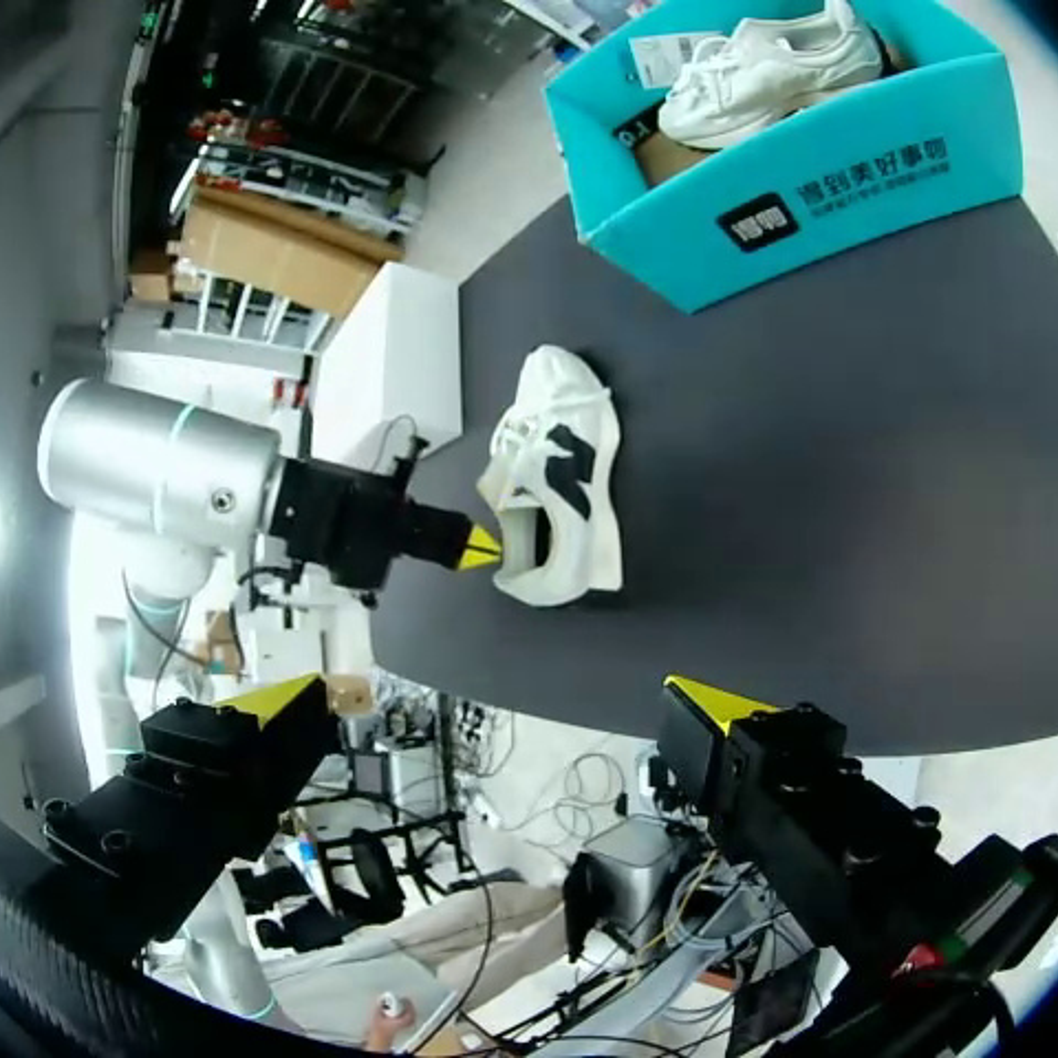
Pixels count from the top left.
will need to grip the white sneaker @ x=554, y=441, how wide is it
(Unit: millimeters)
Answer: approximately 132 mm
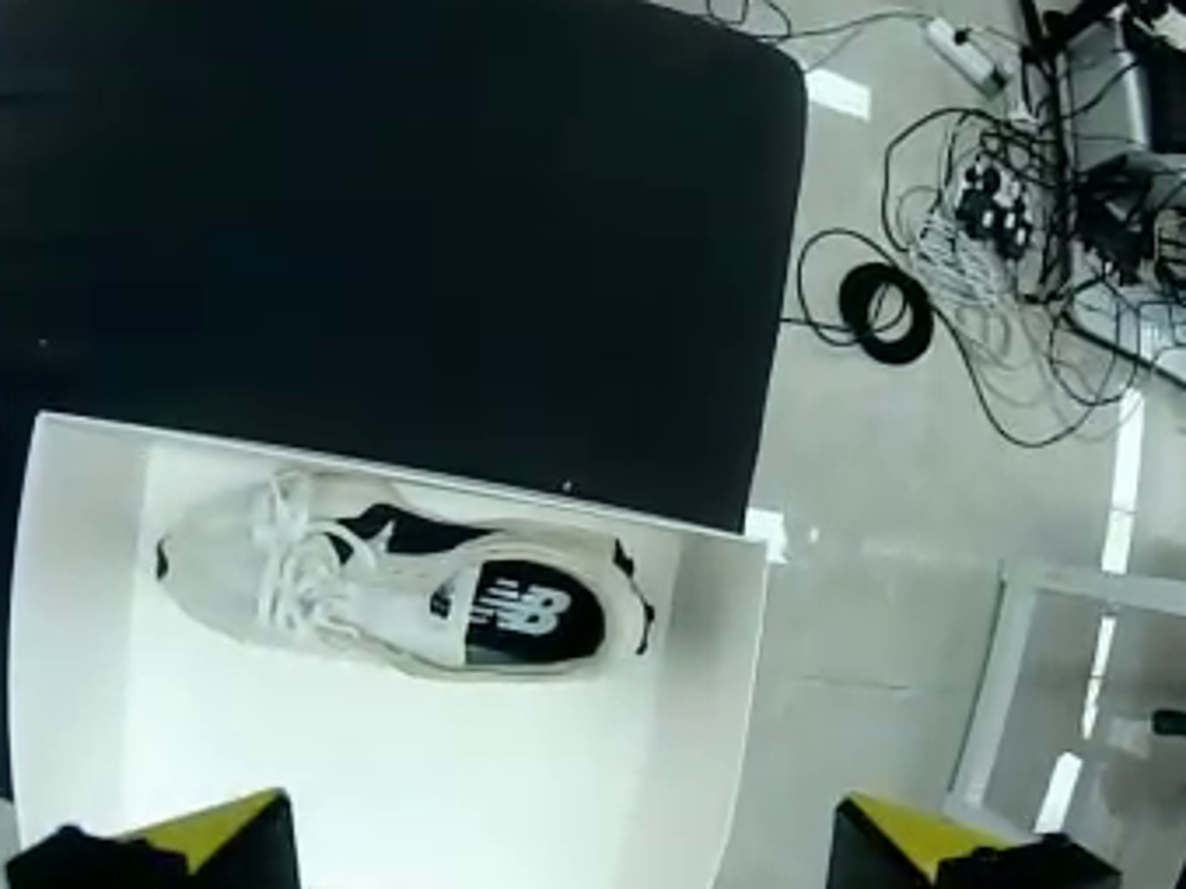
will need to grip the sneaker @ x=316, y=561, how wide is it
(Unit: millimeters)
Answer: approximately 84 mm
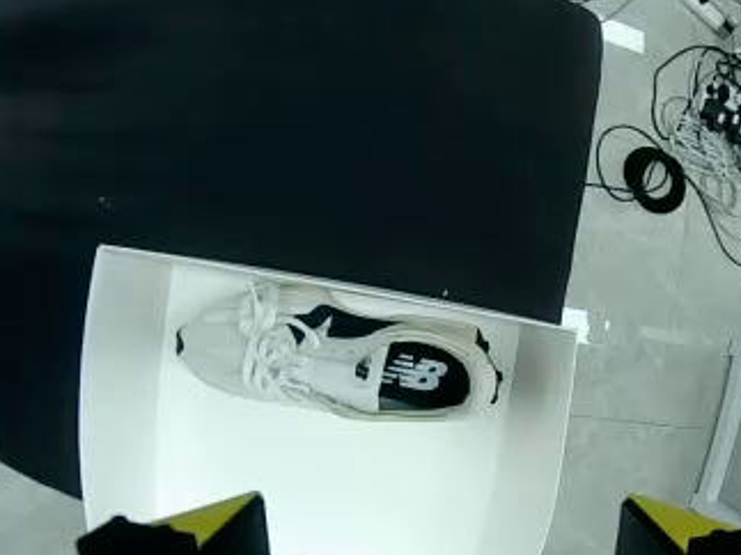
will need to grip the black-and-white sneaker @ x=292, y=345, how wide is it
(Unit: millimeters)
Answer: approximately 84 mm
